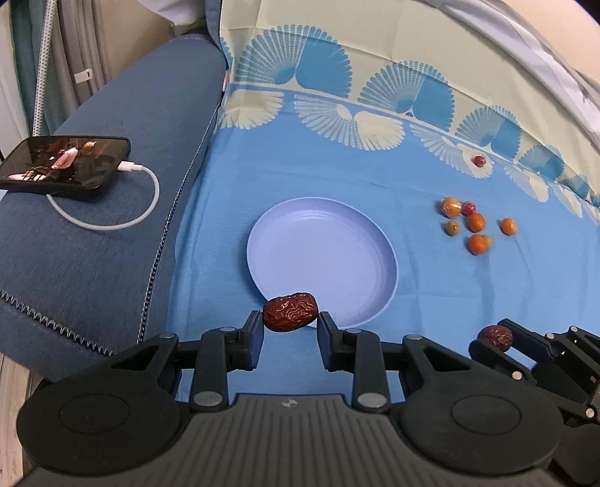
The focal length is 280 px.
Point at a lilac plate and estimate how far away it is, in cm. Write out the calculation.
Location: (319, 247)
Opposite edges: (251, 230), (396, 287)
Span in the image = sqrt((396 - 251)^2 + (287 - 230)^2) = 156 px
Real span ≈ 20.0 cm
Depth = focal length * real span / span in the image = 280 * 20.0 / 156 = 35.9 cm
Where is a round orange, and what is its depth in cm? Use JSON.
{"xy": [476, 222], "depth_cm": 44.4}
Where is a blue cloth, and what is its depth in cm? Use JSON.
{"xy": [528, 266], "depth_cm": 43.1}
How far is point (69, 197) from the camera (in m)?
0.181
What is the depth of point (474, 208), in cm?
46.7
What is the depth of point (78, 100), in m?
0.534
